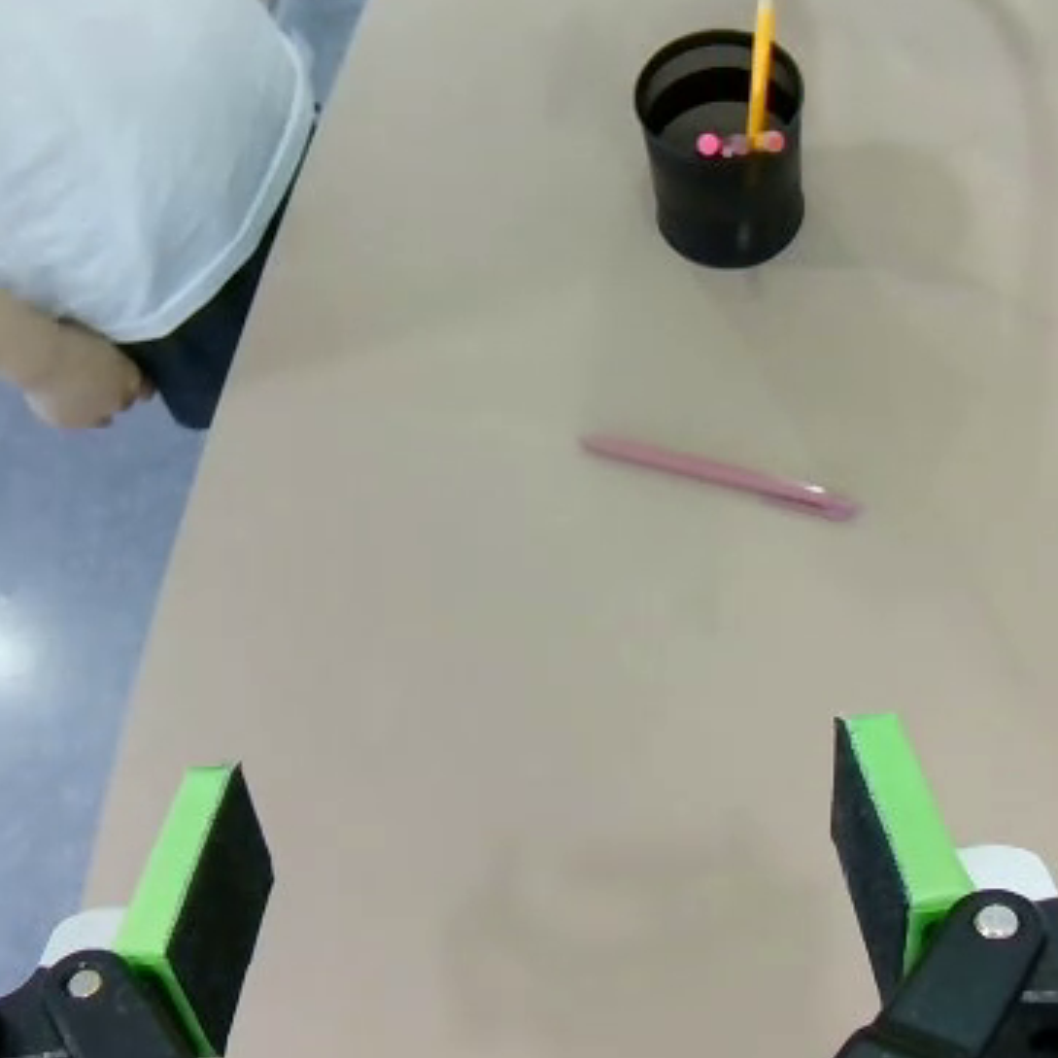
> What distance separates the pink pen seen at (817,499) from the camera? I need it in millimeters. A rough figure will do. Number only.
504
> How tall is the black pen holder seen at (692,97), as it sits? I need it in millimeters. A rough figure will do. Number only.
107
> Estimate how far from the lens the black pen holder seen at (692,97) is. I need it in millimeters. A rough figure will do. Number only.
525
